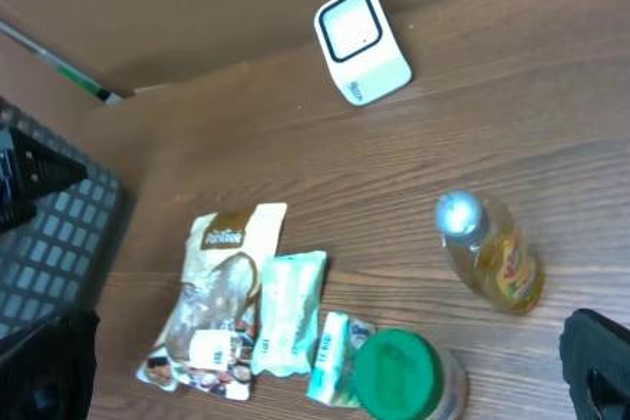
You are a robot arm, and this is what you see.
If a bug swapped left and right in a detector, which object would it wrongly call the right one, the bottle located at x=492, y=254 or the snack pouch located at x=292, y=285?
the snack pouch
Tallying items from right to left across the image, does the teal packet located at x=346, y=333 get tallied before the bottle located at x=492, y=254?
no
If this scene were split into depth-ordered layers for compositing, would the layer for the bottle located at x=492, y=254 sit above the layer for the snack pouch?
yes
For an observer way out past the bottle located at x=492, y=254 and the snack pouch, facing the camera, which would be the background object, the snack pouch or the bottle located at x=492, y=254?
the bottle
